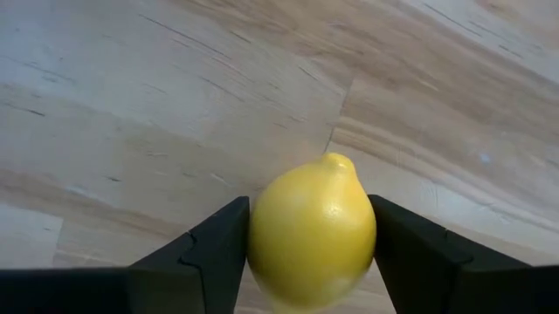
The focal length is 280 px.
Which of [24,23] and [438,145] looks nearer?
[24,23]

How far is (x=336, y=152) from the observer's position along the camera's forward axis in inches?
4.71

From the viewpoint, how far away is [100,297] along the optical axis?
0.116ft

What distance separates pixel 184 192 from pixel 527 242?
17.3 cm

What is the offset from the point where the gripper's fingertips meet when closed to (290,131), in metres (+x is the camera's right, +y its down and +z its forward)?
(-0.009, -0.029, 0.006)

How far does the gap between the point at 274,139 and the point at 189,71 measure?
0.040 m

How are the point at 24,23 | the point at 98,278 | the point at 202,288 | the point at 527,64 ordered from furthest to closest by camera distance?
the point at 527,64
the point at 24,23
the point at 202,288
the point at 98,278

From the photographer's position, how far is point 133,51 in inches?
3.94

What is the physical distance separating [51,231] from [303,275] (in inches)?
3.85

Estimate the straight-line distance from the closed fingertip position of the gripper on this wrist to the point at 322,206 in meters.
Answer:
0.024

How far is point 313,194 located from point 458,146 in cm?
8.3

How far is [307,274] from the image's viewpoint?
8.3 cm

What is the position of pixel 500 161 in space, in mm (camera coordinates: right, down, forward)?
(103, 2, 134)

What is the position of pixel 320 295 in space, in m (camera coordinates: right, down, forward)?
(0.011, 0.041, 0.085)

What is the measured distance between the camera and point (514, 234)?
0.145 m

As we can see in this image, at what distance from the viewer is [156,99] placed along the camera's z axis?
0.104m

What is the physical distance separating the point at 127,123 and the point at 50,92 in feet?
0.088

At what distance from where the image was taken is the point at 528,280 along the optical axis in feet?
0.142

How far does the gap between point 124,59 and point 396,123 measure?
0.109m

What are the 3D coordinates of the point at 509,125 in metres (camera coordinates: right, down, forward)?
(0.104, -0.015, 0.131)

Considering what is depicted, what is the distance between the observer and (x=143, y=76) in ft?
0.335

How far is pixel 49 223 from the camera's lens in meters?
0.107

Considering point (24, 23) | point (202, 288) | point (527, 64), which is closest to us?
point (202, 288)

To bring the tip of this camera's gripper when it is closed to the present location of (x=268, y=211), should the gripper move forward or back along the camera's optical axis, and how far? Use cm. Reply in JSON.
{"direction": "back", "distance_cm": 1.8}

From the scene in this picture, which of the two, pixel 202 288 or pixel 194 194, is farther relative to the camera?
pixel 194 194

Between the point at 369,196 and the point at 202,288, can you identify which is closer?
the point at 202,288

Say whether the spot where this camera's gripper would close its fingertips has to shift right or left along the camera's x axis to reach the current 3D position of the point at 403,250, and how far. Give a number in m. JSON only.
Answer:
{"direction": "right", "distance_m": 0.022}
